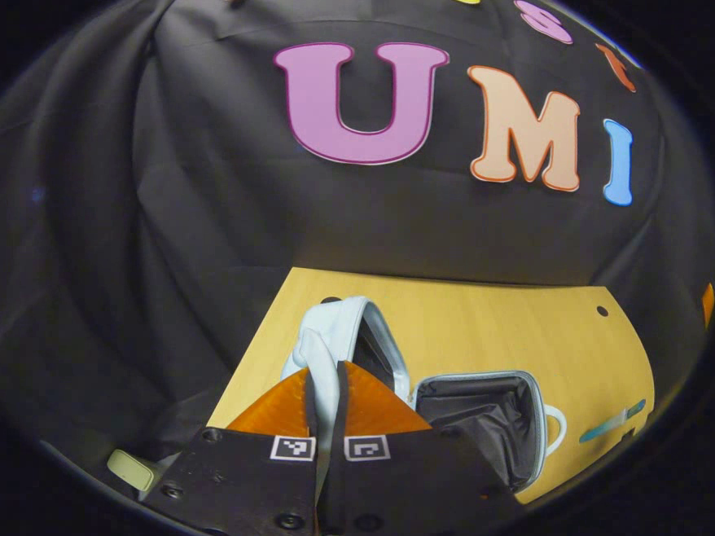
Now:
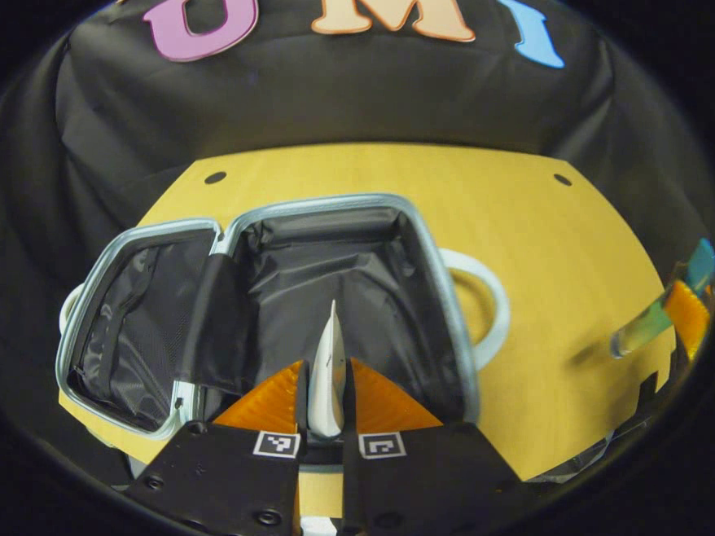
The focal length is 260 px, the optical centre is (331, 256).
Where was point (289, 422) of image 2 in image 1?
on the gripper
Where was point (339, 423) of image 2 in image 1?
on the gripper
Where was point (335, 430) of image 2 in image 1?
on the gripper
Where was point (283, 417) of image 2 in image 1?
on the gripper
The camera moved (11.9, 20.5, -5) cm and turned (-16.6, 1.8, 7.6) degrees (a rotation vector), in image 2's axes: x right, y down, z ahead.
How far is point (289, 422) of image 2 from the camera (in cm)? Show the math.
Same point in image 1: it moves with the camera, so can't triangulate
Estimated depth ≈ 7.5 cm
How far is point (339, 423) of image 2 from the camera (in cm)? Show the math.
Same point in image 1: it moves with the camera, so can't triangulate
Estimated depth ≈ 7.8 cm
